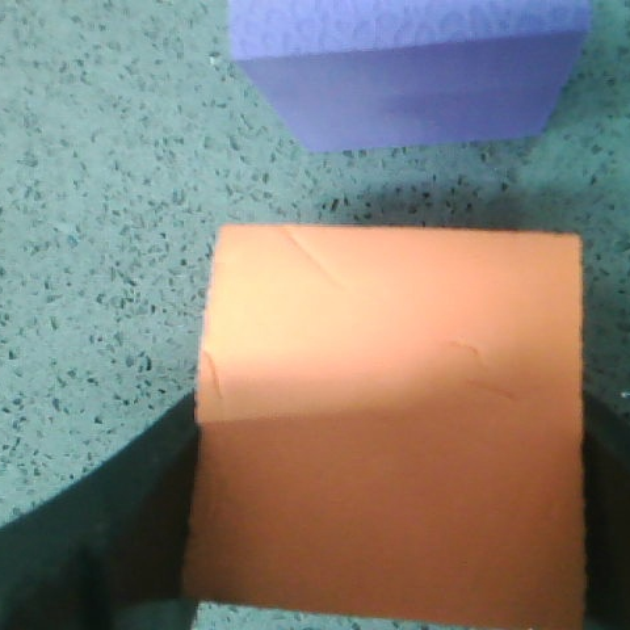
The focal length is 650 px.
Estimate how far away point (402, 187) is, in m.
0.161
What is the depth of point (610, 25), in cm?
15.7
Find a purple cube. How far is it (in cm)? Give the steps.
Location: (358, 72)
Edges: (248, 75), (567, 75)
Size in the image = 567 - 248 = 319 px
Physical size ≈ 5.7 cm
Distance from the camera = focal length · physical size / size in the image = 650 · 5.7 / 319 = 11.6 cm
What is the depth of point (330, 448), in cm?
9.6
